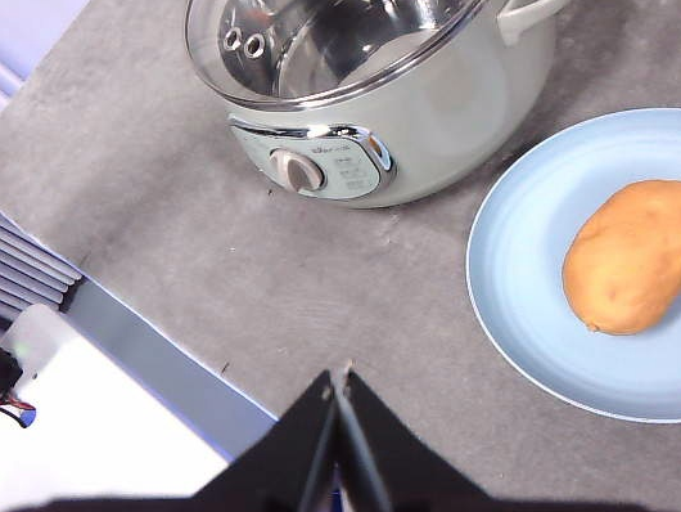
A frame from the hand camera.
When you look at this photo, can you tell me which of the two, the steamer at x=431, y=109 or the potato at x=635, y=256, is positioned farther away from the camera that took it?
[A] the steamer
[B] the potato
A

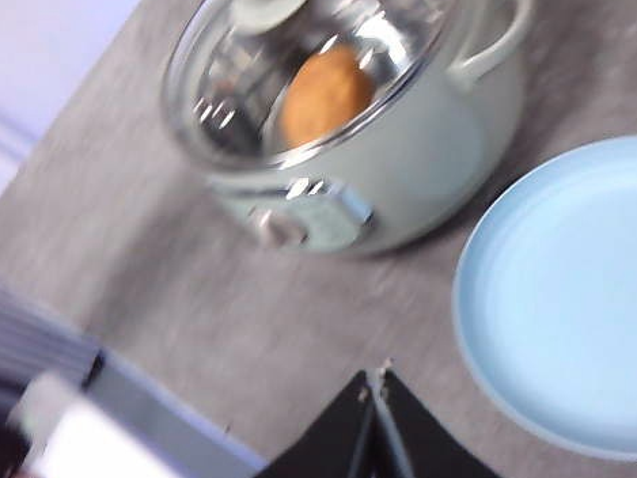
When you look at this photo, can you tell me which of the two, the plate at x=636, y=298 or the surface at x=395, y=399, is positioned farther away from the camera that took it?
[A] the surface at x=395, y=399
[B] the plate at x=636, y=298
B

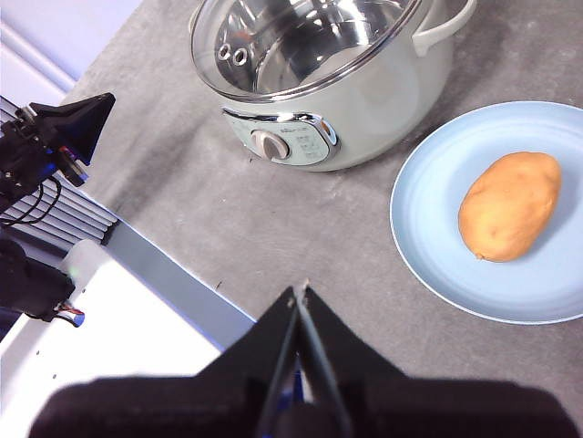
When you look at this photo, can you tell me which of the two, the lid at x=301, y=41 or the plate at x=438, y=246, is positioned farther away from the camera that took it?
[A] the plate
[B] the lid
B

